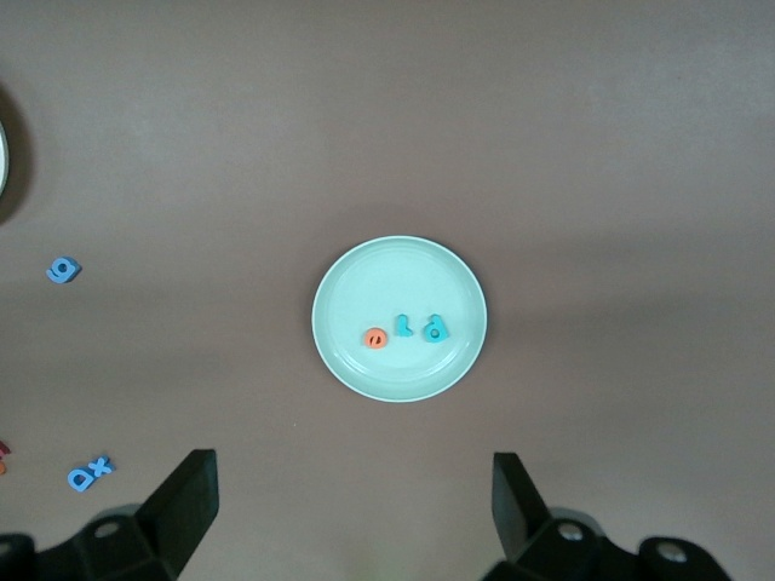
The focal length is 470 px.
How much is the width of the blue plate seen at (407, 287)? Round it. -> 8 in
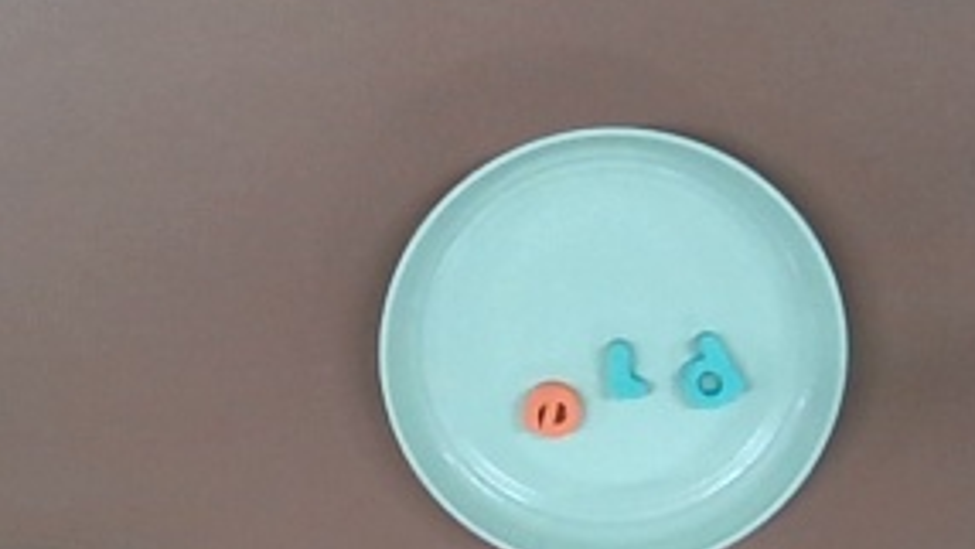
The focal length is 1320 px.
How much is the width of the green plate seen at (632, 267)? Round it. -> 8 in
